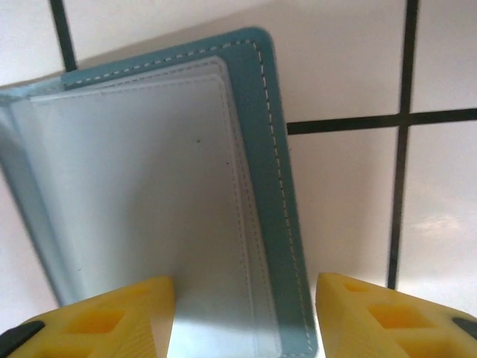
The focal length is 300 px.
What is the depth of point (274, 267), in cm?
10.0
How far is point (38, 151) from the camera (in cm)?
9.2
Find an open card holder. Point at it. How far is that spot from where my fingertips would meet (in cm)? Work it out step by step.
Where the fingertips would meet: pixel (244, 290), depth ≈ 9.3 cm
Open card holder: pixel (149, 186), depth ≈ 9.3 cm
Forward = object depth − fingertip depth = 9.3 − 9.3 = 0.0 cm
Right of the fingertips ≈ -3.0 cm
Down from the fingertips ≈ -3.3 cm
Distance = √(forward² + right² + down²) = √(0.0² + (-3.0)² + (-3.3)²) = 4.5 cm
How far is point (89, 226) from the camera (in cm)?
9.8
